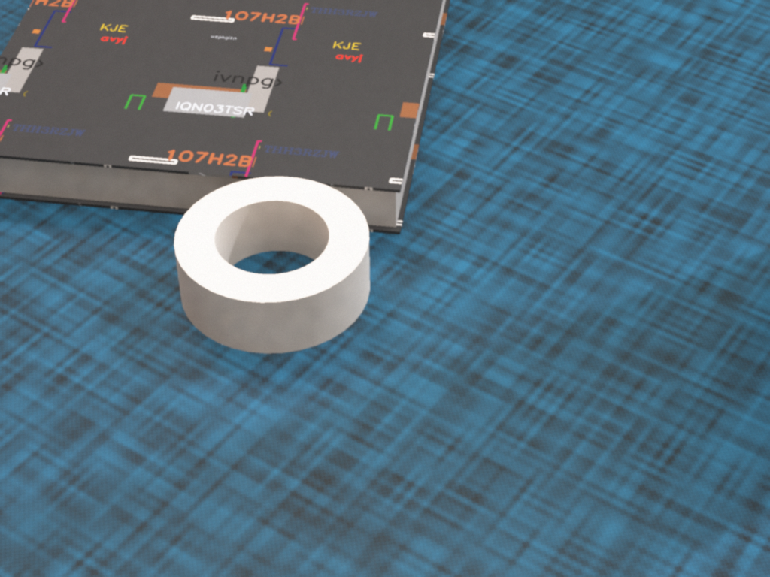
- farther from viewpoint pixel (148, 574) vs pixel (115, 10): pixel (115, 10)
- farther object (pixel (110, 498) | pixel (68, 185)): pixel (68, 185)
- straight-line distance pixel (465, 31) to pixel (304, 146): 104 millimetres
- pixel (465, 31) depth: 541 millimetres
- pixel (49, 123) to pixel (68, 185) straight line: 21 millimetres
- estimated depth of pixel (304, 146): 465 millimetres
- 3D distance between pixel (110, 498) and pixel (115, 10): 201 millimetres
